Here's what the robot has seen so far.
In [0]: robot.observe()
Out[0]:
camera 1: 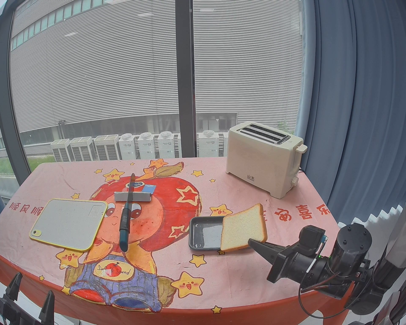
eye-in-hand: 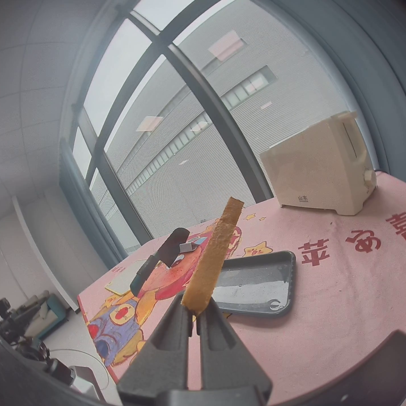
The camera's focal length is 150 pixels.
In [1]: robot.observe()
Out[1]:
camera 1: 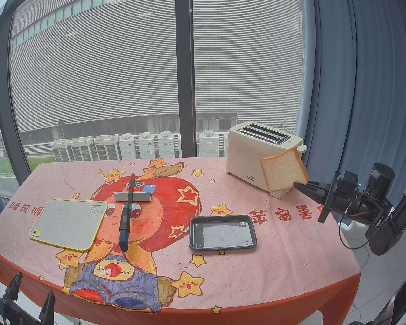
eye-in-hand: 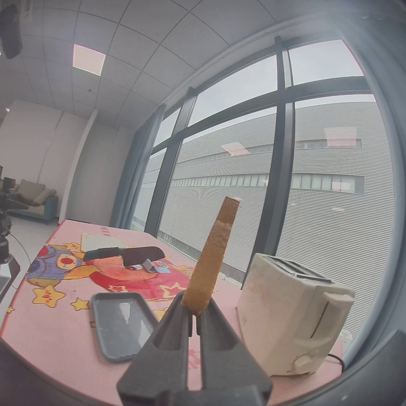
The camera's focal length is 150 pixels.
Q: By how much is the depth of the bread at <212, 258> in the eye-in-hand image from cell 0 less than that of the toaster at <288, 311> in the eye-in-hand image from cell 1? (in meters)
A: 0.076
